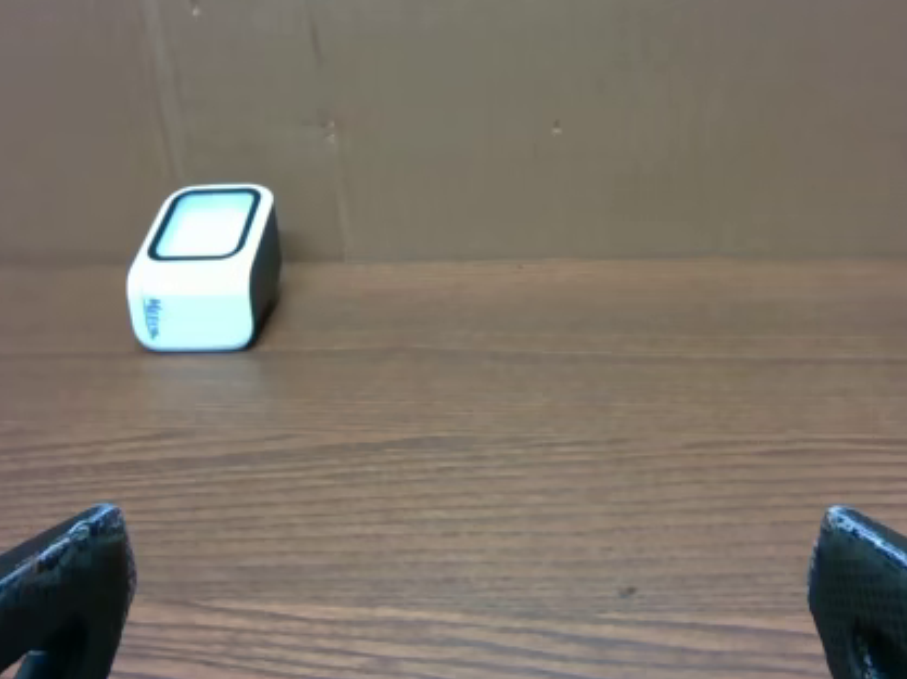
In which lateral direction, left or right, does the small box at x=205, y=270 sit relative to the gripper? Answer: left
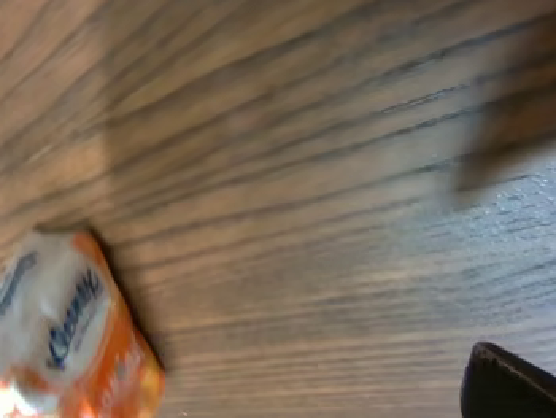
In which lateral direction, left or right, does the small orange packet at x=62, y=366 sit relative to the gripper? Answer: left
